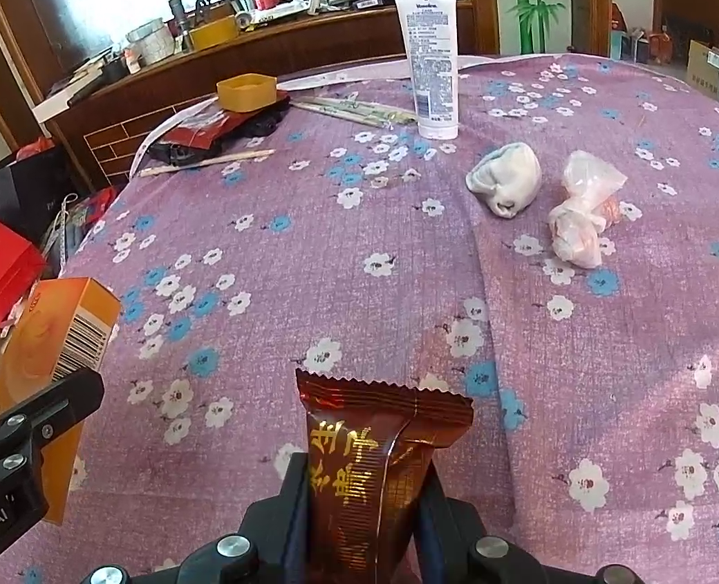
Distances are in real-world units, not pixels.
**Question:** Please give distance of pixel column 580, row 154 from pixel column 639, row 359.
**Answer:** 0.165 m.

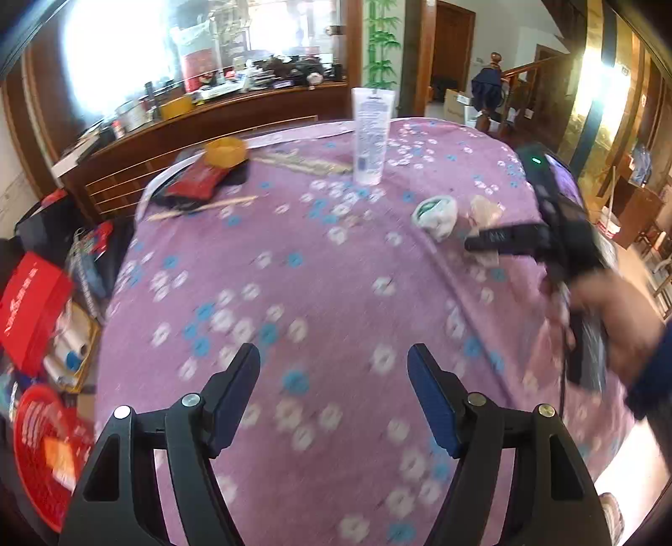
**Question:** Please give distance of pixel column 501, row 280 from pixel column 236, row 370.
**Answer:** 0.317 m.

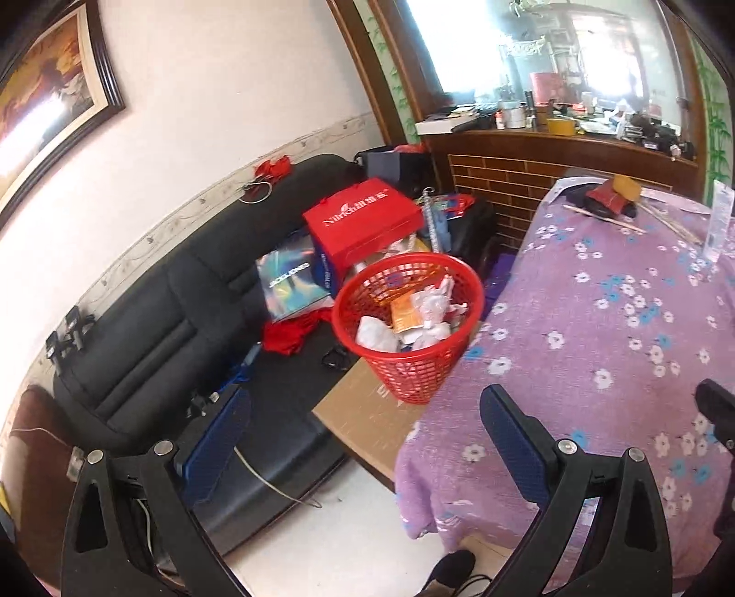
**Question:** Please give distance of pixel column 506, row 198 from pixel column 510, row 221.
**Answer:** 0.108 m.

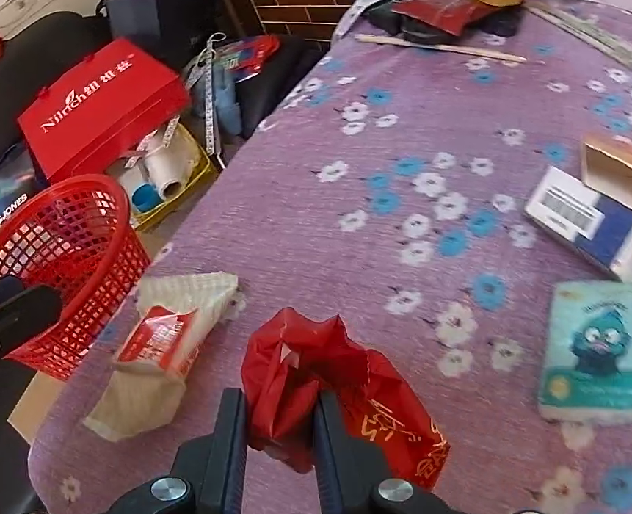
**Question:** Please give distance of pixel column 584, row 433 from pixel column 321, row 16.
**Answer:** 1.113 m.

